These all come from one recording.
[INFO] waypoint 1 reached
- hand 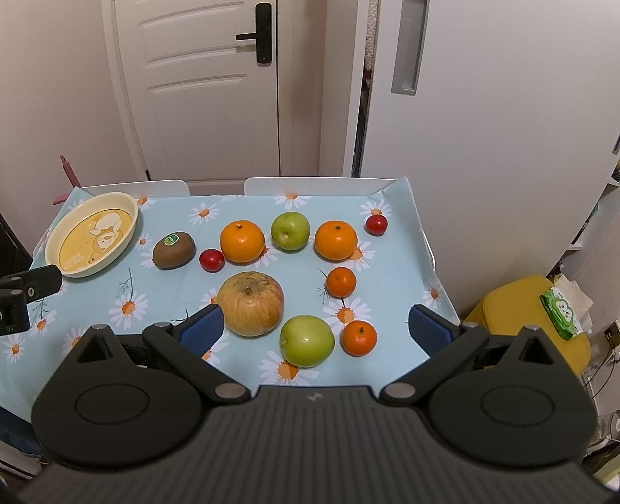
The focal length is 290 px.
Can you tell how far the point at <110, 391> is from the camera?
4.7 centimeters

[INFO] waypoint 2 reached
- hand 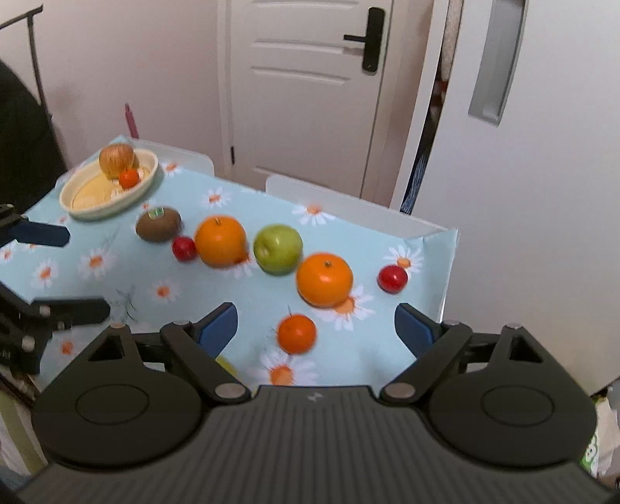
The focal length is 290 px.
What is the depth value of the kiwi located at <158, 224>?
32.9 centimeters

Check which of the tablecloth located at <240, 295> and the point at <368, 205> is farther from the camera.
The point at <368, 205>

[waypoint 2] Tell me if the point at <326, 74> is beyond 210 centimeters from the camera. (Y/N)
N

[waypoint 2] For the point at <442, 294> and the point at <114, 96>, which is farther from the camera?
The point at <114, 96>

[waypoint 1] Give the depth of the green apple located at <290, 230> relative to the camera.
38.7 centimeters

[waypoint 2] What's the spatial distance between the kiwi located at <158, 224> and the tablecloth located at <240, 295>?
14.5 centimeters

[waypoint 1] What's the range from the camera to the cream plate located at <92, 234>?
41.2 centimeters

